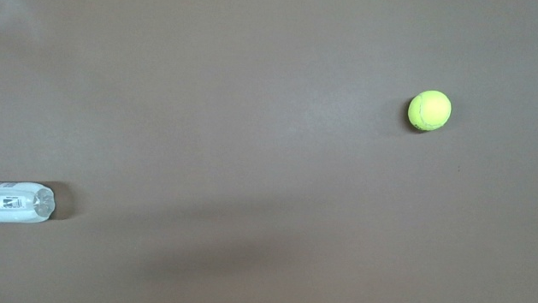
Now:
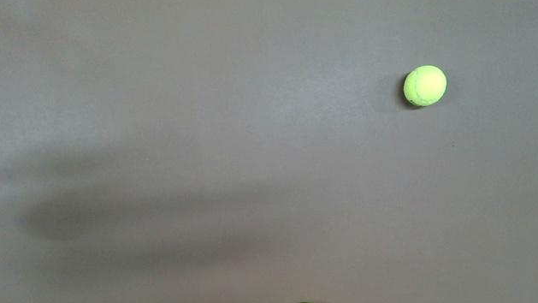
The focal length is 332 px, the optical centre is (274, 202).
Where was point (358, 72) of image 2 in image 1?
[363, 96]
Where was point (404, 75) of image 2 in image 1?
[409, 100]
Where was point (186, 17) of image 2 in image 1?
[193, 41]
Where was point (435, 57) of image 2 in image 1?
[440, 83]
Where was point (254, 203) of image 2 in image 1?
[257, 224]
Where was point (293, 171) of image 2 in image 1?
[297, 193]
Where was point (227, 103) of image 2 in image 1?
[231, 125]
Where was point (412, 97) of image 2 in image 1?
[417, 121]
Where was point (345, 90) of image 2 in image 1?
[349, 113]
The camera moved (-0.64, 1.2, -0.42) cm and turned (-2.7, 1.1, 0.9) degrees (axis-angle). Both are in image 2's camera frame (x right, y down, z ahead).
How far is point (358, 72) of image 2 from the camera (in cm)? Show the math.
Same point in image 1: (363, 96)
Lens distortion: small
With the camera's turn undone = (363, 96) rotated by (2.7, -1.1, -0.9) degrees = (356, 78)
Disparity in y = 78 − 72 = 6 px, too small to triangulate
Depth ≈ 58.9 cm
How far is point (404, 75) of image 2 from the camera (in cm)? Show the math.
Same point in image 1: (409, 100)
Lens distortion: small
With the camera's turn undone = (409, 100) rotated by (2.7, -1.1, -0.9) degrees = (402, 81)
Disparity in y = 81 − 75 = 6 px, too small to triangulate
Depth ≈ 58.9 cm
